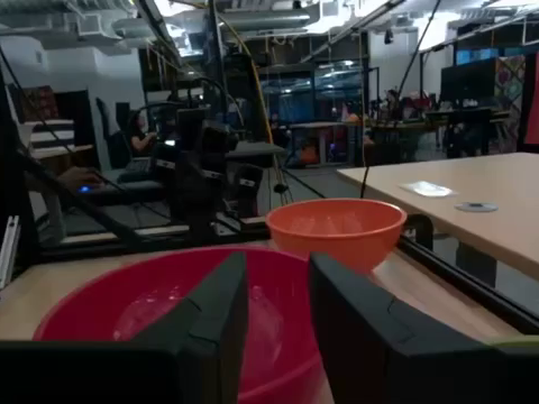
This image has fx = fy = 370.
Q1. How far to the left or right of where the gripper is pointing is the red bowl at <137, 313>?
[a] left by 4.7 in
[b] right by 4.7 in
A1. [a] left by 4.7 in

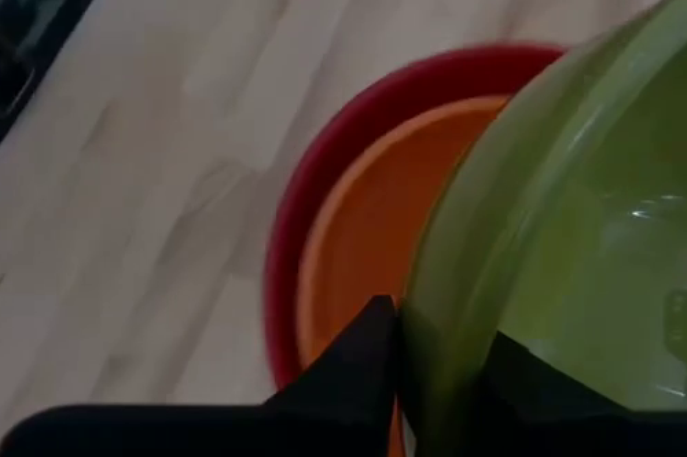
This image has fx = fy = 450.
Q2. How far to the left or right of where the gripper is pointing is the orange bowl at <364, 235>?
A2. Left by 0.5 in

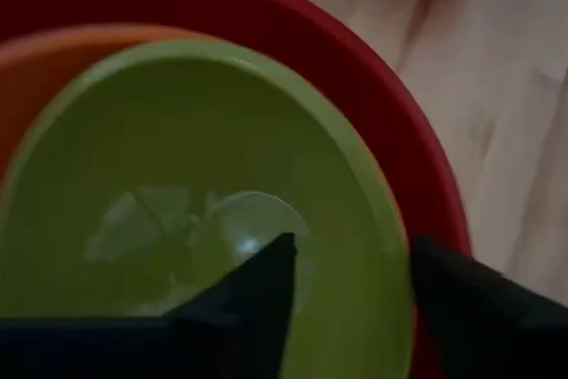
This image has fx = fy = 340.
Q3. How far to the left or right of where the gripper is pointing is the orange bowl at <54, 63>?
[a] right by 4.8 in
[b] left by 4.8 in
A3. [b] left by 4.8 in

